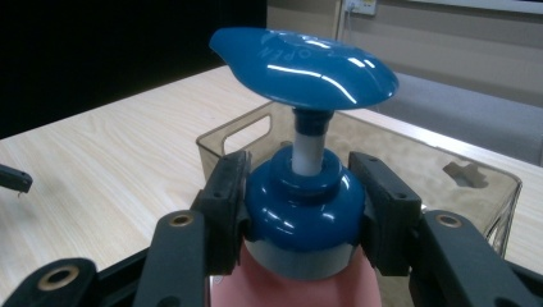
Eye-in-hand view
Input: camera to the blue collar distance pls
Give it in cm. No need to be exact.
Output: 6 centimeters.
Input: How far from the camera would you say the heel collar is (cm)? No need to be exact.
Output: No heel collar visible.
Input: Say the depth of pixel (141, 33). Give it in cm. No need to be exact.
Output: 107 centimeters.
